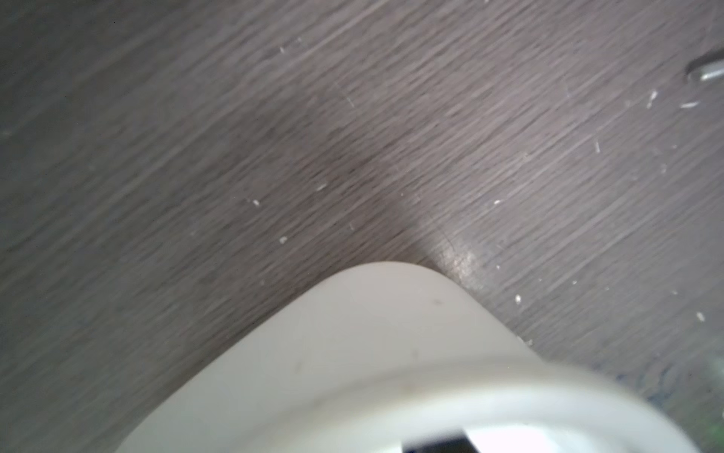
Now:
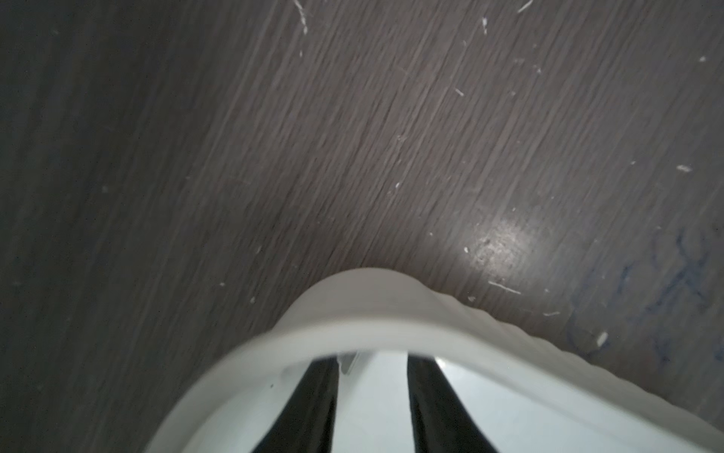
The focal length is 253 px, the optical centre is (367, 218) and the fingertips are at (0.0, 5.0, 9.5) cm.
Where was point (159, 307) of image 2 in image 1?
[157, 188]
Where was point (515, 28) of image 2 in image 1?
[670, 119]
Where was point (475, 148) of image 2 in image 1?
[578, 208]
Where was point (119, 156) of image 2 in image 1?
out of view
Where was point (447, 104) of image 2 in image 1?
[581, 152]
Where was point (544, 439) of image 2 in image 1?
out of view
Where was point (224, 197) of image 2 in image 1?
[315, 103]
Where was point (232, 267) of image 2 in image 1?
[278, 189]
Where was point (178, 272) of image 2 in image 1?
[207, 159]
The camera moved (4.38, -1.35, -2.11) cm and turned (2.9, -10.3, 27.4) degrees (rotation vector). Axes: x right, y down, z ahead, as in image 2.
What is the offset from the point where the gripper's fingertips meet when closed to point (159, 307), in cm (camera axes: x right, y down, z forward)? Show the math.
Same point in image 1: (157, 188)
Lens distortion: small
With the camera's turn undone = (157, 188) rotated by (-2.9, 10.3, -27.4) degrees = (234, 282)
Disparity in x = 234 - 159 = 75 px
Pixels from centre = 234 - 367 = -133 px
Depth = (focal length · move right - pixels from centre · move ahead) / disparity = (253 · 4.38 - (-133) · (-2.11)) / 75 = (1108.14 - 280.63) / 75 = 827.51 / 75 = 11.0 cm
Right of the camera ≈ -9.0 cm
Down from the camera ≈ 3.6 cm
From the fingertips = (right, down, depth) - fingertips = (-9.0, 3.6, 11.0) - (0.0, 5.0, 9.5) = (-9.0, -1.4, 1.5) cm
Between the fingers? no
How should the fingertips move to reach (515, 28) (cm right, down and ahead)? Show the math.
Same point in image 1: (670, 119)
Lens distortion: small
With the camera's turn undone = (670, 119) rotated by (-2.9, 10.3, -27.4) degrees = (689, -56)
Disparity in x = 689 - 515 = 174 px
Pixels from centre = 689 - 367 = 322 px
Depth = (focal length · move right - pixels from centre · move ahead) / disparity = (253 · 4.38 - 322 · (-2.11)) / 174 = (1108.14 - (-679.42)) / 174 = 1787.56 / 174 = 10.3 cm
Right of the camera ≈ 6.0 cm
Down from the camera ≈ -7.3 cm
From the fingertips = (right, down, depth) - fingertips = (6.0, -7.3, 10.3) - (0.0, 5.0, 9.5) = (6.0, -12.3, 0.8) cm
Between the fingers? no
